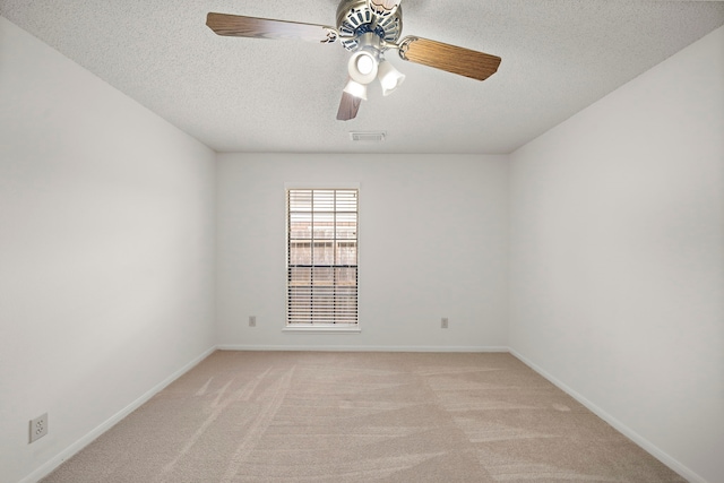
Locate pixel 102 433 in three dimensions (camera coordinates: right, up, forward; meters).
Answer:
(-1.86, -1.37, 2.48)

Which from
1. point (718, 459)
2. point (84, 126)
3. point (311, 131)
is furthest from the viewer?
point (311, 131)

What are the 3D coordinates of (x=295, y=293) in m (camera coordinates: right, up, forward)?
(-0.86, -0.67, 4.49)

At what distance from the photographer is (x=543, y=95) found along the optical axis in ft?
8.77

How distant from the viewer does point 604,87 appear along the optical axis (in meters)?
2.54

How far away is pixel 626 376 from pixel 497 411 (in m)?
0.96

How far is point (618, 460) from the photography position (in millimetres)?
2205

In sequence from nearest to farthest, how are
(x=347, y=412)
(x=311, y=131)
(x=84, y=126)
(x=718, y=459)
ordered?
(x=718, y=459) → (x=84, y=126) → (x=347, y=412) → (x=311, y=131)

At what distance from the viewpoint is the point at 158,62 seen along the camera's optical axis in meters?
2.22

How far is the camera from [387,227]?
14.6 ft

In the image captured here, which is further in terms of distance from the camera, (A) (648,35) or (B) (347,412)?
(B) (347,412)

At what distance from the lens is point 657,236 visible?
225 cm

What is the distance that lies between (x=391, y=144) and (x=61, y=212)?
3.00 m

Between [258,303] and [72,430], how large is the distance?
229 centimetres

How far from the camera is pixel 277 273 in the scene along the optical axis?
4438mm

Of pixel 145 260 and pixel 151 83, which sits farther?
pixel 145 260

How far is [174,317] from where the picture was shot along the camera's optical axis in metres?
3.49

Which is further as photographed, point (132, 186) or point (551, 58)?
point (132, 186)

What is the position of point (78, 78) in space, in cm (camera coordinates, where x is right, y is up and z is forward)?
(-186, 107, 228)

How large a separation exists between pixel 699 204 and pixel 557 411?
1841 millimetres

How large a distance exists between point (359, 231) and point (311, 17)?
285cm

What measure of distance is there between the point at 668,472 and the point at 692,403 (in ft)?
1.55

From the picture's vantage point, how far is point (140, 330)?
116 inches
